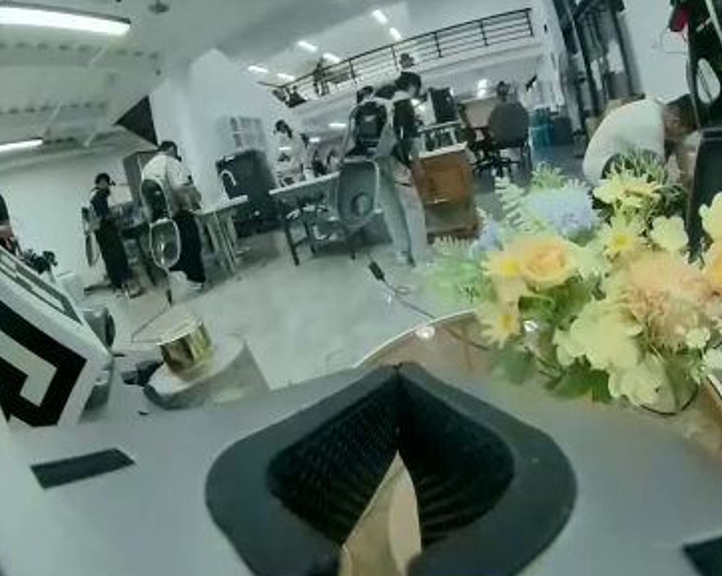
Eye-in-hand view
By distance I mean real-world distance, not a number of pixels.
**How far are the spot at pixel <184, 104> and the spot at pixel <637, 192> from each other?**
4.12 m

**depth from camera for the spot at pixel <637, 192>**
0.16 m

**please estimate depth for the spot at pixel <361, 238>**
2.99 m

**What distance separates the spot at pixel <651, 301> from the camera?**
0.14 m

**Is the spot at pixel <625, 124> in excess of 0.9 m from the lens? (yes/no)**
yes

**Which is farther from the spot the photo was taken from, the spot at pixel <437, 172> or the spot at pixel <184, 104>?**
the spot at pixel <184, 104>

**does the spot at pixel <419, 168> sit further than 3.9 m away from the lens
(yes/no)**
no

